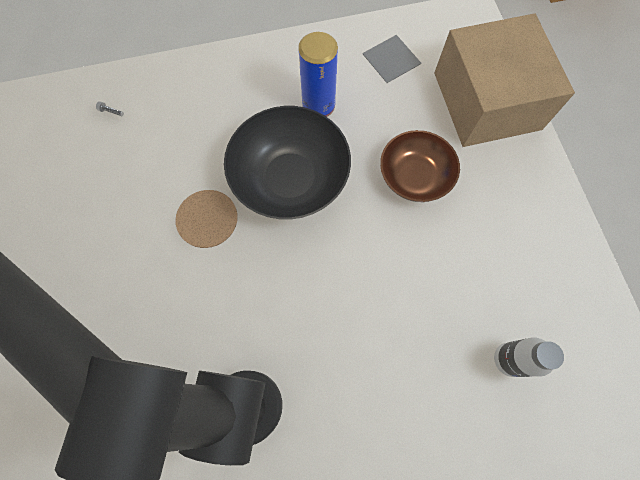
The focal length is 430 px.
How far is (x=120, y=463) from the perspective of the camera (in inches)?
10.50

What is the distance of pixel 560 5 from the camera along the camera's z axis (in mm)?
1892

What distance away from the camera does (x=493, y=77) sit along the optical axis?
0.60 m

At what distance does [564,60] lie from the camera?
180.1 cm

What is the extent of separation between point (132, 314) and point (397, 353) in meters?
0.37

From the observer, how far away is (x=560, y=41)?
1.83 m

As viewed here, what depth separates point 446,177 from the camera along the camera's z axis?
0.65 m

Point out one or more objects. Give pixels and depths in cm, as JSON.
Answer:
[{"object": "coaster", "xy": [206, 218], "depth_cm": 63.5}, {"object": "box", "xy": [501, 79], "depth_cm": 60.1}, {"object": "bowl", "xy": [420, 166], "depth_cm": 66.0}, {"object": "tile", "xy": [391, 58], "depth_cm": 72.5}]

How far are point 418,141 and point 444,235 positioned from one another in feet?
0.49

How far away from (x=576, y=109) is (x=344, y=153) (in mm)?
1536

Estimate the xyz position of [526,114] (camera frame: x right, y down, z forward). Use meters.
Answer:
(0.298, -0.181, 0.620)

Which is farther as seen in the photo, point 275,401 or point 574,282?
point 574,282

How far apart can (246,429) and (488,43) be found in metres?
0.60

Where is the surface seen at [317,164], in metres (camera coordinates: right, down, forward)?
(-0.004, -0.116, 0.661)

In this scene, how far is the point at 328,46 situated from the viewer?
571 mm

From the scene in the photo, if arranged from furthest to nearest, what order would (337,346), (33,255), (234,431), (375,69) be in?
(375,69) > (33,255) > (337,346) > (234,431)

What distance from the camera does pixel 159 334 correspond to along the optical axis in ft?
1.93

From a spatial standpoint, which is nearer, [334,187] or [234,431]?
[234,431]
